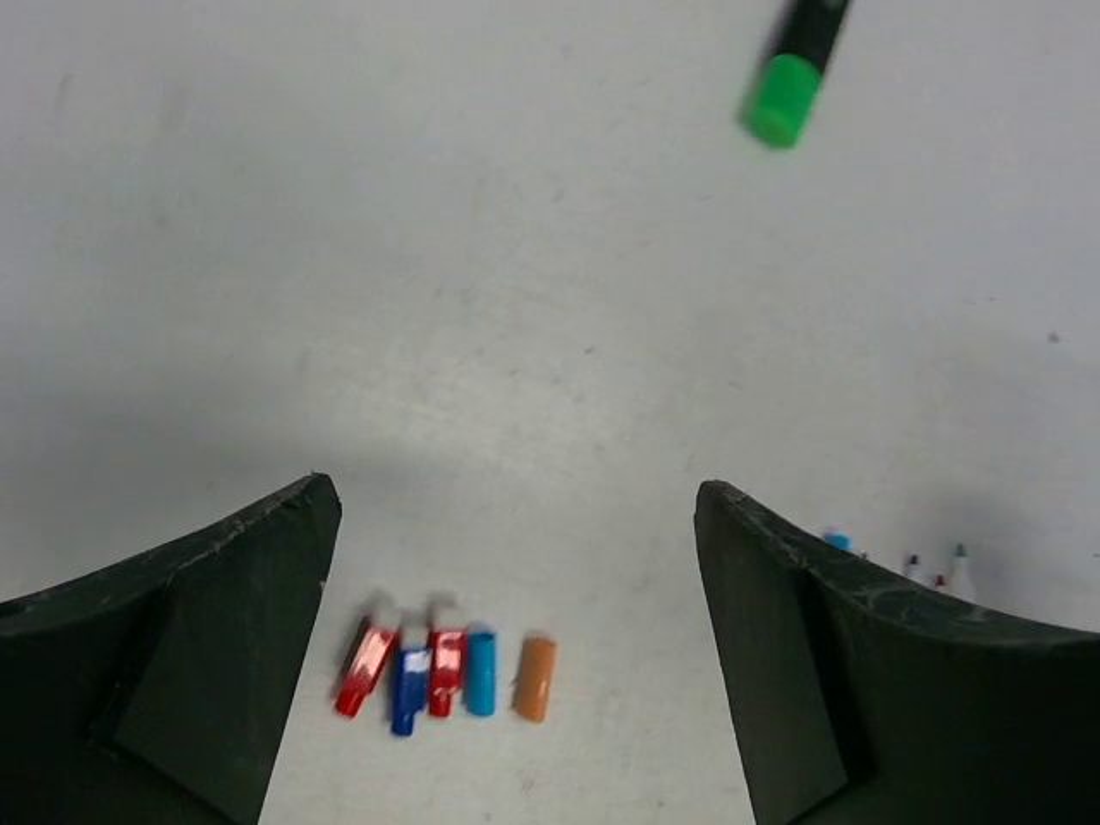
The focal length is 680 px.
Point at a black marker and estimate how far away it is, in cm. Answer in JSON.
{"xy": [796, 67], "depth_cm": 29.4}
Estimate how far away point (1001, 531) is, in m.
0.37
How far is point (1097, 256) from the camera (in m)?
0.40
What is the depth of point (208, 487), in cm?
23.1
